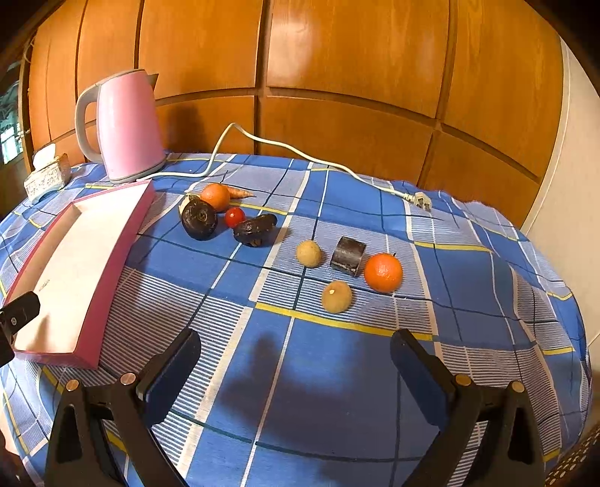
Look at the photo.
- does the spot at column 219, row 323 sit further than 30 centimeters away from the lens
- No
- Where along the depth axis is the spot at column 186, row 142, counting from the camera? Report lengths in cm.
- About 48.5 centimeters
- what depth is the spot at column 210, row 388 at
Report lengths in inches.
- About 5.2 inches
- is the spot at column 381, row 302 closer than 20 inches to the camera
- Yes
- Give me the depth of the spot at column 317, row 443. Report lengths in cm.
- About 11.1 centimeters
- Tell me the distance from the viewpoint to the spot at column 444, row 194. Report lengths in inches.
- About 17.3 inches
